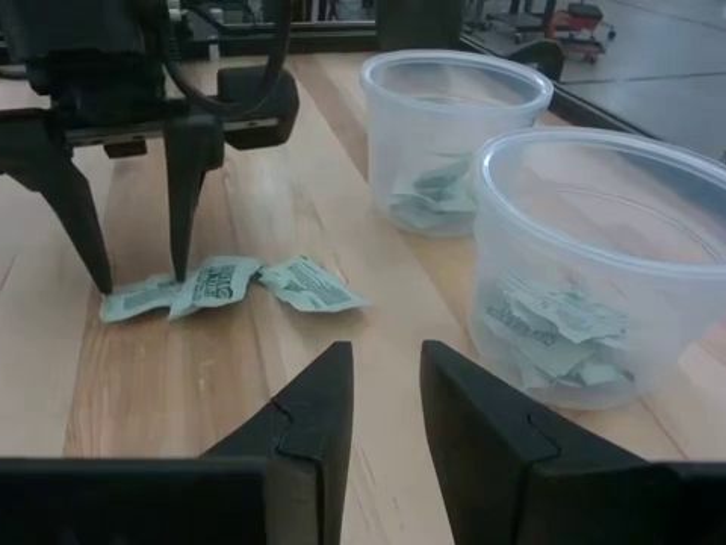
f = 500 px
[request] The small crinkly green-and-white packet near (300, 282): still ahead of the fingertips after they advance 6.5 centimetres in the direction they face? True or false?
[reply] true
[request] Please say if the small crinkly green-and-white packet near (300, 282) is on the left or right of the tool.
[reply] left
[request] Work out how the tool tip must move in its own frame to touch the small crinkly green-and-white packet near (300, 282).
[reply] 3.2 centimetres to the left, 4.1 centimetres down and 15.2 centimetres forward
